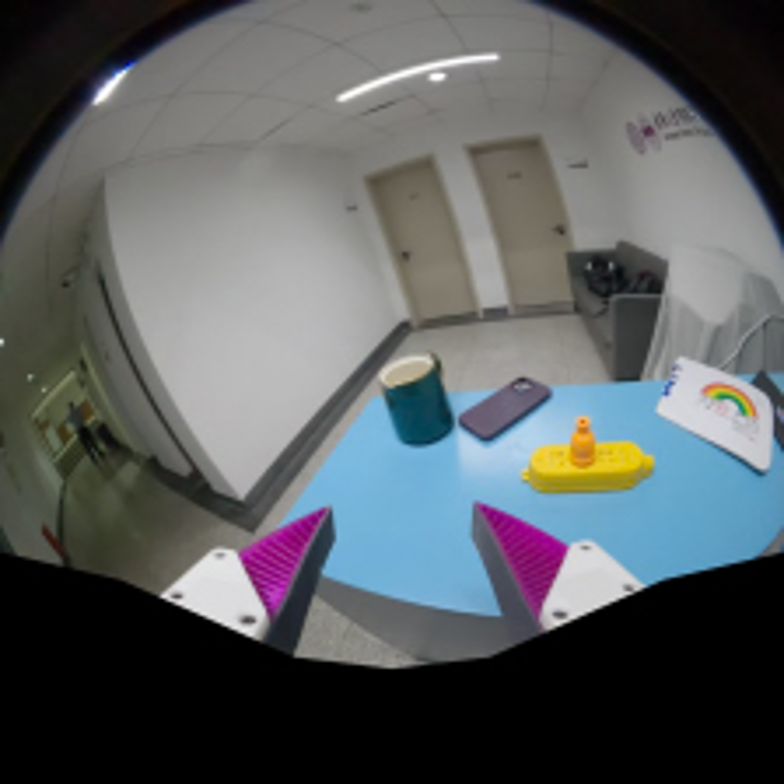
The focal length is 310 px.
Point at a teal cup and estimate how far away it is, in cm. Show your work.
Position in the image: (418, 397)
Edges: (389, 407), (447, 393)
Size in pixels = √((447 − 389)² + (407 − 393)²) = 60 px
Actual size ≈ 9.1 cm
Distance = focal length × actual size ÷ size in pixels = 310 × 9.1 ÷ 60 = 47.0 cm
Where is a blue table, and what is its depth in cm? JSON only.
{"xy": [421, 526], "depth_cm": 34.8}
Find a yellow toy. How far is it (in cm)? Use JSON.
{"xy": [586, 456], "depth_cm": 29.4}
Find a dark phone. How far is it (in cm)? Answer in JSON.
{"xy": [505, 407], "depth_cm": 48.3}
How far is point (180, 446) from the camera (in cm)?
162.4
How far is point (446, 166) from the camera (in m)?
2.75
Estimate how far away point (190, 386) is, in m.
1.47
